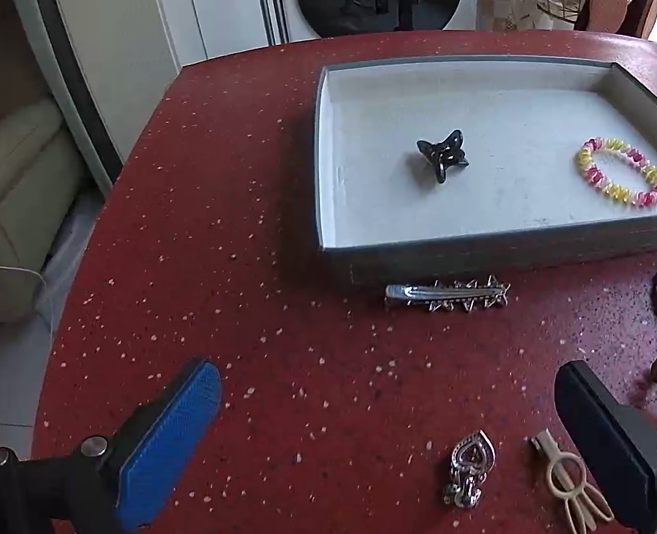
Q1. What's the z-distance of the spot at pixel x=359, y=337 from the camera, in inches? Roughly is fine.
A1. about 8 in

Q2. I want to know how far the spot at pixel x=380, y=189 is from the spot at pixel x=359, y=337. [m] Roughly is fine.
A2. about 0.10 m

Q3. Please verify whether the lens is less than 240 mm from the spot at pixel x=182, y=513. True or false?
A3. true

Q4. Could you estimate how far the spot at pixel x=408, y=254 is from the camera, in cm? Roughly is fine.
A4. about 18 cm

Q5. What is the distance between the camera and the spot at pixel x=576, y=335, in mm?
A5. about 168 mm

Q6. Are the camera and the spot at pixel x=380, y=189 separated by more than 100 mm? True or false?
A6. true

